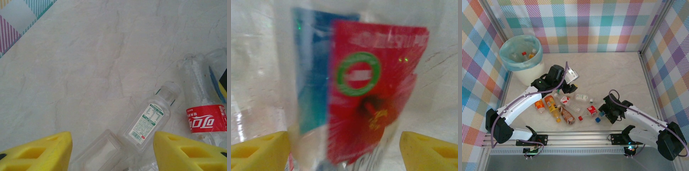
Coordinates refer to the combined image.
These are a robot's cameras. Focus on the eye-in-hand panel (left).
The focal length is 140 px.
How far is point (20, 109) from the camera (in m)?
0.360
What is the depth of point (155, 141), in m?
0.090
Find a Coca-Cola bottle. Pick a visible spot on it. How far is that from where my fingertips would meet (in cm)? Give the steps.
Where the fingertips would meet: pixel (112, 138), depth ≈ 9.3 cm
Coca-Cola bottle: pixel (203, 121), depth ≈ 24.3 cm
Ahead = object depth − fingertip depth = 24.3 − 9.3 = 15.0 cm
Right of the fingertips ≈ 16.2 cm
Down from the fingertips ≈ 2.7 cm
Total distance = √(ahead² + right² + down²) = √(15.0² + 16.2² + 2.7²) = 22.2 cm
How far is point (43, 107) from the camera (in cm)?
35.4
